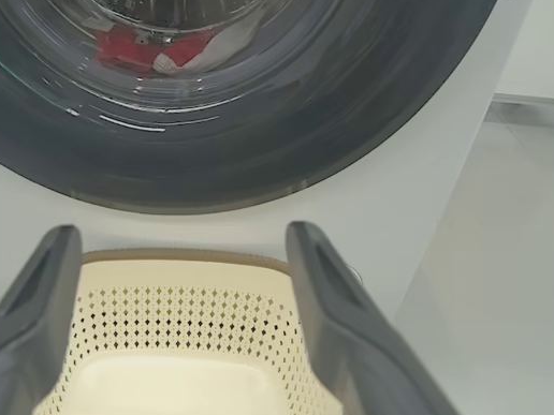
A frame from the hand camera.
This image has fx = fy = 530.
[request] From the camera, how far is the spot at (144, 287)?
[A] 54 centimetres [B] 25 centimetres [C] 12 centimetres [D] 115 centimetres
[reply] [A] 54 centimetres
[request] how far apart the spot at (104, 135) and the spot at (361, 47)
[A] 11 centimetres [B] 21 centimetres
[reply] [B] 21 centimetres
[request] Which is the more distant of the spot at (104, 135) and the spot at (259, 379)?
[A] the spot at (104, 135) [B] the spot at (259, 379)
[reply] [B] the spot at (259, 379)
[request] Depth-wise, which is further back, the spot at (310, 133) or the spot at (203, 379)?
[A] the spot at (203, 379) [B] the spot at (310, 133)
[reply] [A] the spot at (203, 379)
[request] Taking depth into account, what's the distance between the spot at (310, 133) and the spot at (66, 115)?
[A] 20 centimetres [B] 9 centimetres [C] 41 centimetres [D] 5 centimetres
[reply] [A] 20 centimetres
